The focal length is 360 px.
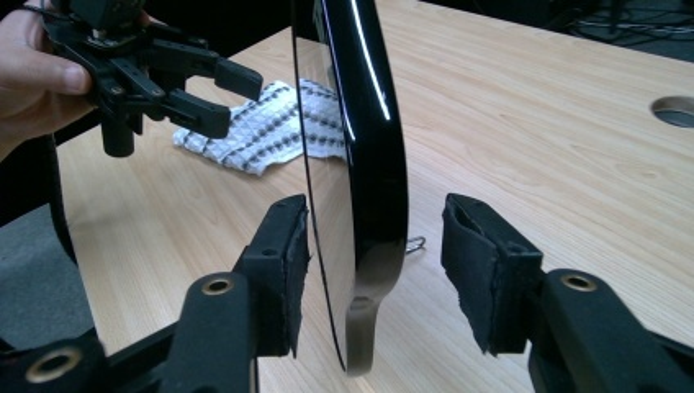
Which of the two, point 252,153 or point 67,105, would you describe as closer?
point 67,105

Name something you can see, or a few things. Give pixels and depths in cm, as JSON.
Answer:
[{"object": "dotted white cloth", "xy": [270, 125], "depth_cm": 40.5}]

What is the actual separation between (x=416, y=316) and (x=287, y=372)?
96 mm

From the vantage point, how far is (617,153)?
0.31m

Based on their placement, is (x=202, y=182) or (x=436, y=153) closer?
(x=436, y=153)

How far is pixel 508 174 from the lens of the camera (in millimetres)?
318

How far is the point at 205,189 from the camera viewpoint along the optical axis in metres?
0.38

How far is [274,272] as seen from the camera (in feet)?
0.23

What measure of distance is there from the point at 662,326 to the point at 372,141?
0.26 meters

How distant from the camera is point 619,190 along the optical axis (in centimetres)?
28.6

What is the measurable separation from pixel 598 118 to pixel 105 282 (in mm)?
488

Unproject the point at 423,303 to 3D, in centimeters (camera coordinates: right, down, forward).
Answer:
(5.5, 7.7, 25.4)

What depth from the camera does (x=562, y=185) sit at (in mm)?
300

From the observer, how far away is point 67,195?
16.31 inches

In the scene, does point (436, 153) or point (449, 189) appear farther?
point (436, 153)

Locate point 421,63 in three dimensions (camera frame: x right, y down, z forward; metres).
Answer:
(0.099, -0.176, 0.468)

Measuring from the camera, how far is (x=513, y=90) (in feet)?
1.30

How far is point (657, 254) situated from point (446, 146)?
0.18 metres
